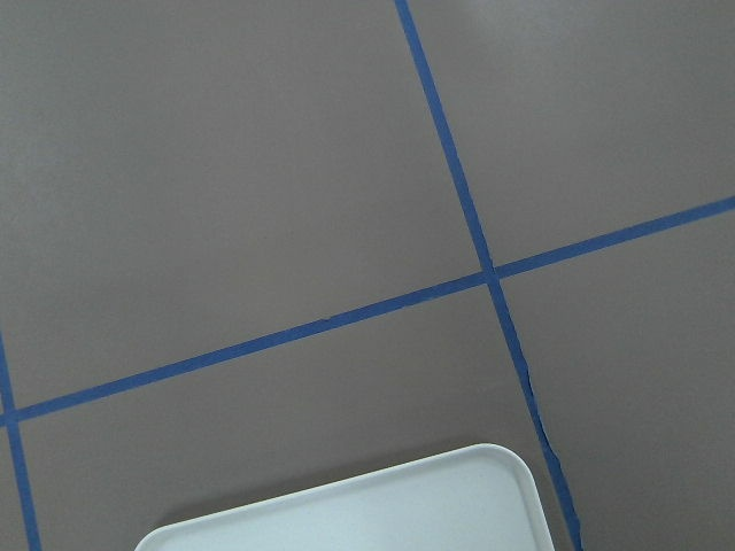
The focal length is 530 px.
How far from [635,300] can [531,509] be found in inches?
6.94

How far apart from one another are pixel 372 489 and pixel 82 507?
9.03 inches

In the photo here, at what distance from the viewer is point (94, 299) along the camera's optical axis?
17.31 inches

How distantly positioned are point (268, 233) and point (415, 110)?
15.8 centimetres

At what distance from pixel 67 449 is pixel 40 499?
0.044m

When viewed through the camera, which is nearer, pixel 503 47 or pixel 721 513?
pixel 721 513

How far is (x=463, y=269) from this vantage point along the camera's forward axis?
1.387ft

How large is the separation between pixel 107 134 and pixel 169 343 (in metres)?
0.189

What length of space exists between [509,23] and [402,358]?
293 millimetres

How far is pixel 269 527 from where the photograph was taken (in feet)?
1.328

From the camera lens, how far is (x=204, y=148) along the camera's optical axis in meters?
0.451

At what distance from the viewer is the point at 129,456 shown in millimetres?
421

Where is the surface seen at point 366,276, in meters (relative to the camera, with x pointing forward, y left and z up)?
(0.427, 0.001, 0.002)

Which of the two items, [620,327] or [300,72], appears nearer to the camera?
[620,327]

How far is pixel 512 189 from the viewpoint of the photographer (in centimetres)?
42.8

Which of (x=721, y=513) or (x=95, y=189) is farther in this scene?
(x=95, y=189)

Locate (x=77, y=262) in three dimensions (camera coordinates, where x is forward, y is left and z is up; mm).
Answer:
(445, 242, 14)

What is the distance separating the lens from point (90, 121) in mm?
461

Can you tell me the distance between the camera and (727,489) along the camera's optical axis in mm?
388

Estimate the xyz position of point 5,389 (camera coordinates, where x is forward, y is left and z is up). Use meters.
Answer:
(0.435, 0.297, -0.091)

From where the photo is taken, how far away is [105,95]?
1.521 ft
